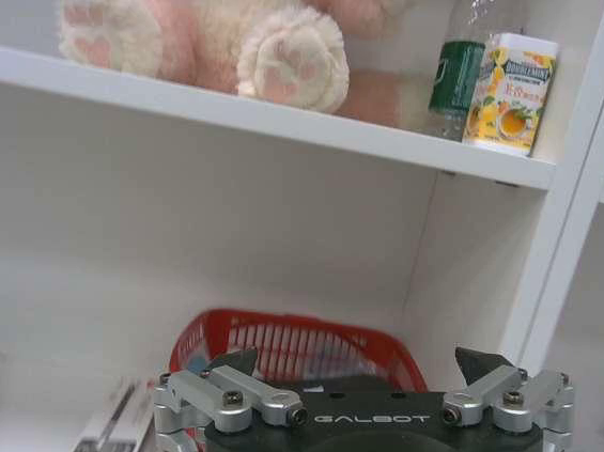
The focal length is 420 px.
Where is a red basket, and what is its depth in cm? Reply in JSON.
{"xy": [300, 347], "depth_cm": 53.4}
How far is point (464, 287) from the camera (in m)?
0.378
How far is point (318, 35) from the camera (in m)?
0.251
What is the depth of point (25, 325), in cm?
50.8
